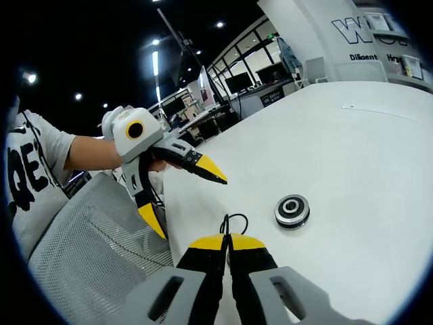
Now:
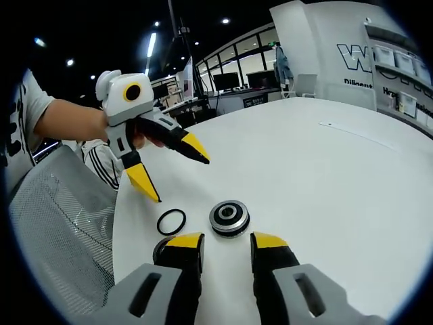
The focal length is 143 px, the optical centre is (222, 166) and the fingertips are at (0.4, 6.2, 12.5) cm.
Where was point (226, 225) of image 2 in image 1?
[290, 218]
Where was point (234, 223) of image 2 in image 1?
[297, 216]
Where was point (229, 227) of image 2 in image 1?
[292, 219]
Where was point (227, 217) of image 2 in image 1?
[291, 211]
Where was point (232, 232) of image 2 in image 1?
[296, 224]
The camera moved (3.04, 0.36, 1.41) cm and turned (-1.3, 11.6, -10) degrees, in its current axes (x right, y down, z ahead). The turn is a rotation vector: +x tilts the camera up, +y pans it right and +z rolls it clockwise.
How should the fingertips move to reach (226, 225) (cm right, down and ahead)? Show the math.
In image 1: (290, 218)
Lens distortion: too large to triangulate
Estimated depth ≈ 13.4 cm
Right of the camera ≈ 0.4 cm
Down from the camera ≈ 5.9 cm
From the fingertips = (right, down, depth) - fingertips = (0.4, 5.9, 13.4) - (0.4, 6.2, 12.5) = (0.0, -0.3, 0.9) cm
Between the fingers? maybe
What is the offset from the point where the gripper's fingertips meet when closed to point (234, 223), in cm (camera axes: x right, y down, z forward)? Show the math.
In image 1: (297, 216)
Lens distortion: too large to triangulate
Estimated depth ≈ 13.3 cm
Right of the camera ≈ 1.2 cm
Down from the camera ≈ 5.7 cm
From the fingertips = (right, down, depth) - fingertips = (1.2, 5.7, 13.3) - (0.4, 6.2, 12.5) = (0.8, -0.5, 0.8) cm
Between the fingers? maybe
